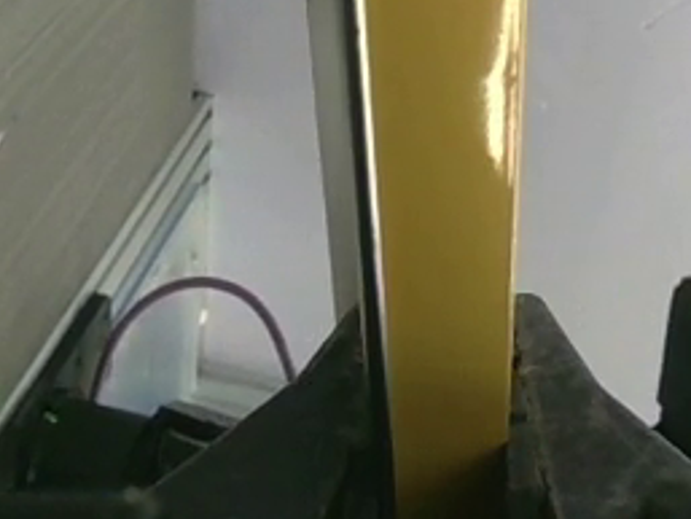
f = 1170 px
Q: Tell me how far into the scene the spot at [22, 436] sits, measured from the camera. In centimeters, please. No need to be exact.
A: 66 centimeters.
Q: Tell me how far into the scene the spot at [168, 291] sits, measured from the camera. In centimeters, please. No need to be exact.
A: 91 centimeters.
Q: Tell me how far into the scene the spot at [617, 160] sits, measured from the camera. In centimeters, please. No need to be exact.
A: 83 centimeters.
